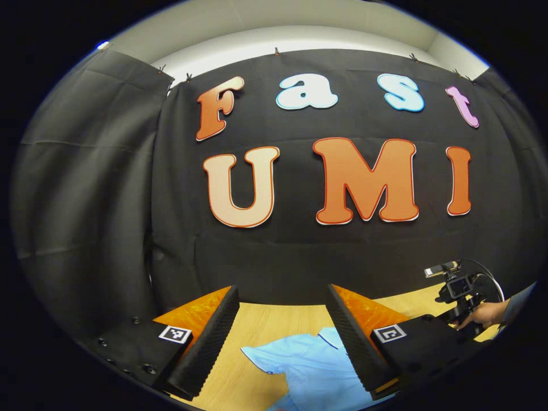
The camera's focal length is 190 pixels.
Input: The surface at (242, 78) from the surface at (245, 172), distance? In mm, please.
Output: roughly 596 millimetres
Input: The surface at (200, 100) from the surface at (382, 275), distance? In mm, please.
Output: roughly 1259 millimetres
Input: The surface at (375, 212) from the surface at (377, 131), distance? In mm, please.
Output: roughly 322 millimetres
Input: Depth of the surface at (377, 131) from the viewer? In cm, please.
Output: roughly 51.0 centimetres
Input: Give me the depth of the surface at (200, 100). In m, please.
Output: roughly 0.776 metres
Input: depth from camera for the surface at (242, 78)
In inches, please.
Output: roughly 27.9 inches
